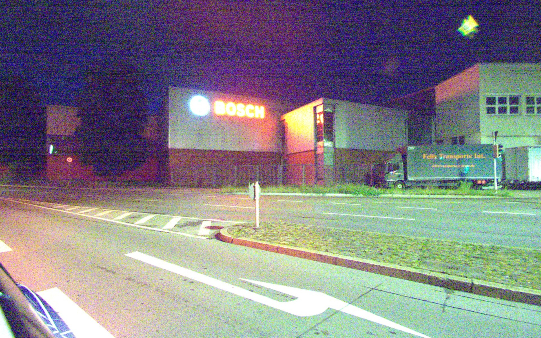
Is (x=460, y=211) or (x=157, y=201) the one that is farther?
(x=157, y=201)

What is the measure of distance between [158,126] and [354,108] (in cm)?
3040

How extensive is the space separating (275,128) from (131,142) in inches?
762

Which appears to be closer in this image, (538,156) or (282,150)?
(538,156)

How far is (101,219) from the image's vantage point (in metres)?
9.30

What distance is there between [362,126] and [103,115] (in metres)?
32.3

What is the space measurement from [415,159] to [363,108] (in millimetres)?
11818

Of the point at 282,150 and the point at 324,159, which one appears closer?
the point at 324,159

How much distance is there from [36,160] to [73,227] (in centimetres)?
5588

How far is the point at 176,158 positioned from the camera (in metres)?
33.7

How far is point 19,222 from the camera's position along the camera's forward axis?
355 inches

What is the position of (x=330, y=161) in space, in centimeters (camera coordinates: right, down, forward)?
(716, -73, 3150)

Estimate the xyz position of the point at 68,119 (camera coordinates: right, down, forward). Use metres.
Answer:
(-29.80, -7.13, 42.32)

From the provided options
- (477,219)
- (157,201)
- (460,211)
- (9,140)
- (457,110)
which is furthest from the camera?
(9,140)

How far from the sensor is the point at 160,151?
41.2 metres

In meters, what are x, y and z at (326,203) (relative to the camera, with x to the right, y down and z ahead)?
(2.94, 1.67, 13.70)

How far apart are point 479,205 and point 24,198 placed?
83.4 feet

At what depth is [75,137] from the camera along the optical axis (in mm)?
35991

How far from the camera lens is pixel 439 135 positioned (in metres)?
32.3

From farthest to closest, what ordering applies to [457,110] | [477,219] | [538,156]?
[457,110] > [538,156] > [477,219]

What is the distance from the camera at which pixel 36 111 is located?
47.8 m

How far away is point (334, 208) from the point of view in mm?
11653

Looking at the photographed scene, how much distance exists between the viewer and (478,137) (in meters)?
26.5
